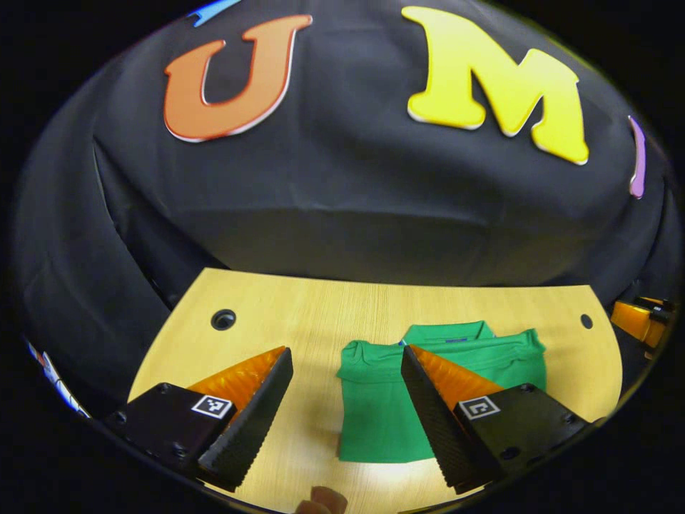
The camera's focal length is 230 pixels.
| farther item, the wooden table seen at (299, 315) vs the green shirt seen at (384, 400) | the wooden table |
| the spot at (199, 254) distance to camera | 470 millimeters |
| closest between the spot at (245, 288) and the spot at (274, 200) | the spot at (274, 200) |
